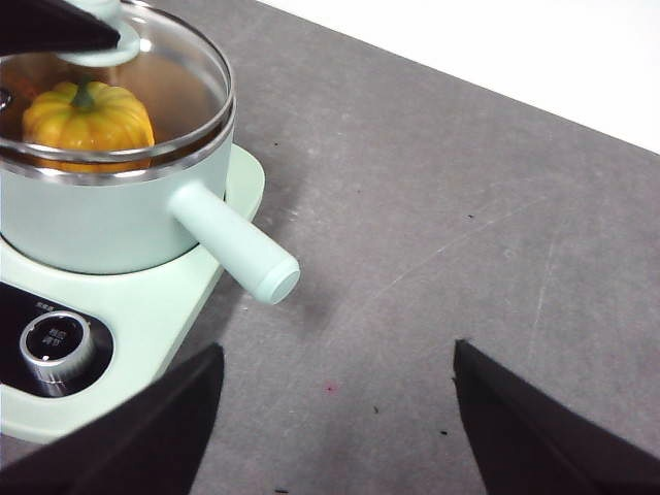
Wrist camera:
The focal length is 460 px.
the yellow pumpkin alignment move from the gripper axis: 15.9cm left and 4.1cm up
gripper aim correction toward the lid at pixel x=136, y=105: 14.2cm left and 4.5cm up
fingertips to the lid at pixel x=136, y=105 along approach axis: 23.8cm
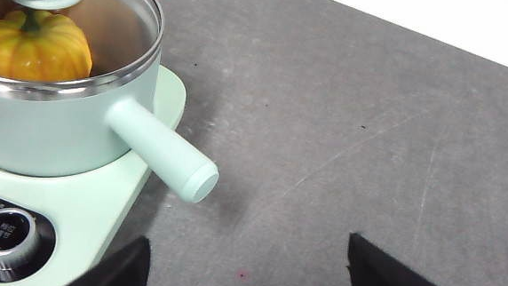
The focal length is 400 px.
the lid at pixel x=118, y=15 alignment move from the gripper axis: 10.7cm left and 5.8cm up
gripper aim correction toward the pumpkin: 16.2cm left and 3.8cm up
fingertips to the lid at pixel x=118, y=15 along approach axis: 24.3cm
